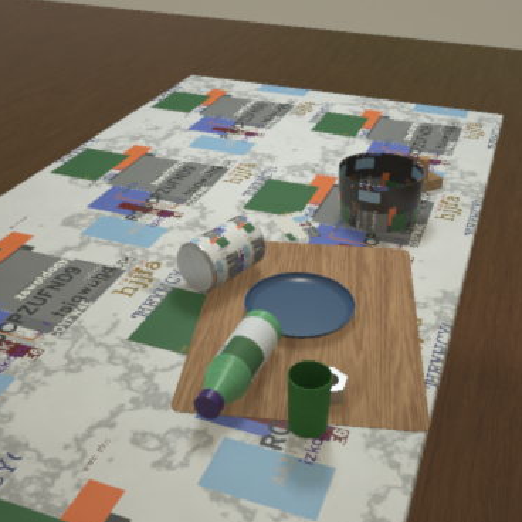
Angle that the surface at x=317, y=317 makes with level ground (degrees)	0°
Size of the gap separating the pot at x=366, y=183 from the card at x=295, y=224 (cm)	5.4 cm
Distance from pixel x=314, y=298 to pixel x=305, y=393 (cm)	26.2 cm
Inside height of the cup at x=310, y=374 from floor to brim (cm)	6.2 cm
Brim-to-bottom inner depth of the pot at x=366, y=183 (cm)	8.1 cm
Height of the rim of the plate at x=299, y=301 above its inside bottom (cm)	1.0 cm
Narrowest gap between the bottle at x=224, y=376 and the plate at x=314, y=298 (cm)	1.3 cm
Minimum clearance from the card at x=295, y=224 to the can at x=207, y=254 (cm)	8.7 cm
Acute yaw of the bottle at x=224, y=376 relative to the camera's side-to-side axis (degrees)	67°
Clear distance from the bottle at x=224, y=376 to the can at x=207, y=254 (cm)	9.1 cm
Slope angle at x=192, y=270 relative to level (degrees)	90°
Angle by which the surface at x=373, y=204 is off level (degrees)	87°
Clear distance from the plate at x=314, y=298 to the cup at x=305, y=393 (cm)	11.5 cm
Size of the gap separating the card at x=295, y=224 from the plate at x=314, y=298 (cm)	11.1 cm
